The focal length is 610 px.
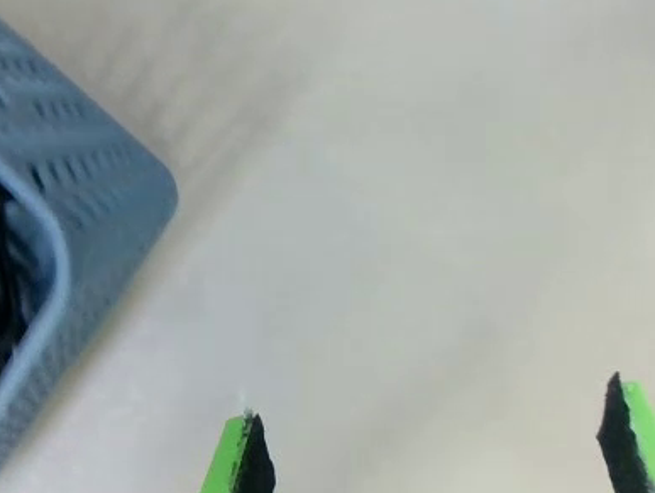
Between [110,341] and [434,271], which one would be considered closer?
[434,271]

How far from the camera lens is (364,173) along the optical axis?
274 mm

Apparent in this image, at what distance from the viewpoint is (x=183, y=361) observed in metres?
0.31

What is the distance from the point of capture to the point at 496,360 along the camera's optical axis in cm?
28.9

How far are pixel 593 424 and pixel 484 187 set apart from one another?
140 mm

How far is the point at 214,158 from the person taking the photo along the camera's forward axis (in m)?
0.28

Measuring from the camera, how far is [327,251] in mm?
285

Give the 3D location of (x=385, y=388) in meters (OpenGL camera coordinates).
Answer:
(0.029, -0.070, -0.299)

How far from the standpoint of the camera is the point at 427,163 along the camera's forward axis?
0.888ft

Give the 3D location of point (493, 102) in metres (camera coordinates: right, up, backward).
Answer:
(0.074, 0.063, -0.261)

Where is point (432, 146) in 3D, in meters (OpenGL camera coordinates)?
(0.047, 0.044, -0.268)

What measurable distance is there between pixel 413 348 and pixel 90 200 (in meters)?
0.17

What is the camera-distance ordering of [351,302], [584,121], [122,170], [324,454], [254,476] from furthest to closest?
[324,454] → [351,302] → [584,121] → [122,170] → [254,476]

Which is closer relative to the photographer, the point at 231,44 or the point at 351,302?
the point at 231,44

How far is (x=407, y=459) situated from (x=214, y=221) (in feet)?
0.52

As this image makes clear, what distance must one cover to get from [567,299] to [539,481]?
105mm

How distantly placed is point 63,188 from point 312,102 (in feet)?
0.41

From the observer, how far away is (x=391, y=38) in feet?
0.85

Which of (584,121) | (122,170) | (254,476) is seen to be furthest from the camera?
(584,121)

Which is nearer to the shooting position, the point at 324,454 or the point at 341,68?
the point at 341,68

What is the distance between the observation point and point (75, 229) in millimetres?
169

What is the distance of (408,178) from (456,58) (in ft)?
0.19

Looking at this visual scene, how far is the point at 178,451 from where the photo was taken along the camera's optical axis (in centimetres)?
32.0
